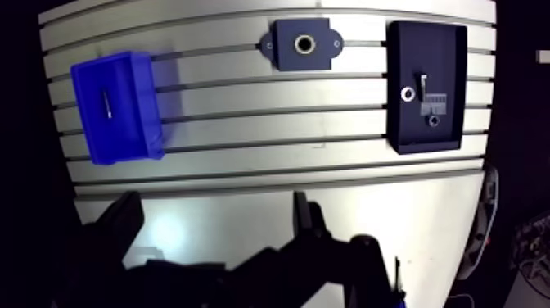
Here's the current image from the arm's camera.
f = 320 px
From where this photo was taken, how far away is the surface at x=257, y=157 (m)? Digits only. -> 0.499
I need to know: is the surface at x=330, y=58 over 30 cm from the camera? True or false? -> True.
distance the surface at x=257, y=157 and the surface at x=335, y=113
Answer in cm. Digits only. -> 14.2
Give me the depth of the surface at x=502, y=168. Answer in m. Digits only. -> 1.559
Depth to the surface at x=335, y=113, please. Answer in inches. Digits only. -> 18.7
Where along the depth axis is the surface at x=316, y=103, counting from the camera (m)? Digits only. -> 0.468
